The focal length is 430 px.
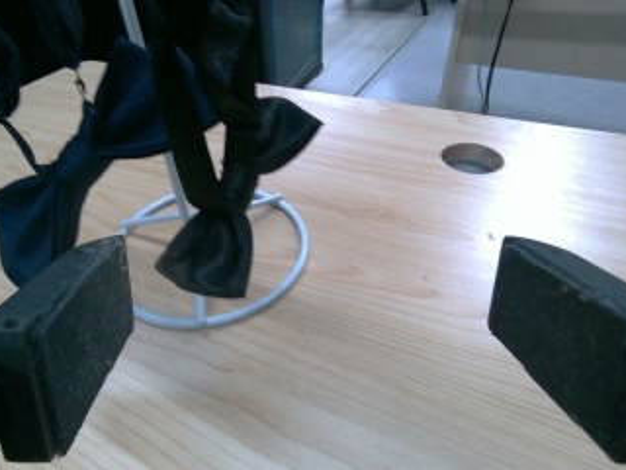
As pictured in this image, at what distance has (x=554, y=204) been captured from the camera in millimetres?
320

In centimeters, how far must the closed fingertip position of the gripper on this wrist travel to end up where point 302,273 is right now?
15.9

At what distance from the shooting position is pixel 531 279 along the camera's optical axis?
86mm

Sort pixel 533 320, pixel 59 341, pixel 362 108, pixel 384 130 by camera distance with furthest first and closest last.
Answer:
pixel 362 108 → pixel 384 130 → pixel 533 320 → pixel 59 341

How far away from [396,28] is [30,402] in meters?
3.00

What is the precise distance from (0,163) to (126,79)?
1.065 feet

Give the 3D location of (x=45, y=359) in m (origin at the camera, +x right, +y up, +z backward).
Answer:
(-0.039, -0.018, -0.059)

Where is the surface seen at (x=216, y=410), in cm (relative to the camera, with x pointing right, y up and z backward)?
(-4.7, -8.5, -20.3)

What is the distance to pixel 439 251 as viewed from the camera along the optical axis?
284mm

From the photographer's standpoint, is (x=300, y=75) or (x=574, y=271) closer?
(x=574, y=271)

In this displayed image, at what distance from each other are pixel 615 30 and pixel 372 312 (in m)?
1.34

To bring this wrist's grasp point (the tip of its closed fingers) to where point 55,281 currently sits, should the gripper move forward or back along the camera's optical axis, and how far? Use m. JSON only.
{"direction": "back", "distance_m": 0.043}

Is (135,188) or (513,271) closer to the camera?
(513,271)

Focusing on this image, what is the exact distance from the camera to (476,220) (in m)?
0.31

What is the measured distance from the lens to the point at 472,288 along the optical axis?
0.854 feet

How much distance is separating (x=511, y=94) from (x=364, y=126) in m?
1.76

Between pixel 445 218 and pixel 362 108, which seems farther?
pixel 362 108

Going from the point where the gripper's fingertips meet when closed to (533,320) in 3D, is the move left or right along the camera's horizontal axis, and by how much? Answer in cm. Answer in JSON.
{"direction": "right", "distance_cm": 4.3}

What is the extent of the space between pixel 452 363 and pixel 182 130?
6.84 inches

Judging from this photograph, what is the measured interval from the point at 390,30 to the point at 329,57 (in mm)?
570

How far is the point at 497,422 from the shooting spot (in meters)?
0.20

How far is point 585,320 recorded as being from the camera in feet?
0.24

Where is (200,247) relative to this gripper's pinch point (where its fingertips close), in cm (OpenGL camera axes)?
(-4.5, 0.1, -5.8)

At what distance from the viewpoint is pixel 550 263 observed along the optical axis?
3.26 inches

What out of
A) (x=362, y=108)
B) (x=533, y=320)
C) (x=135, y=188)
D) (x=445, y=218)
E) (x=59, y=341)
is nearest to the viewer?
(x=59, y=341)

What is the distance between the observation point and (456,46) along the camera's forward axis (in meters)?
1.34

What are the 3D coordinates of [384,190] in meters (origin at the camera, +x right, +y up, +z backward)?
(0.054, 0.034, -0.335)
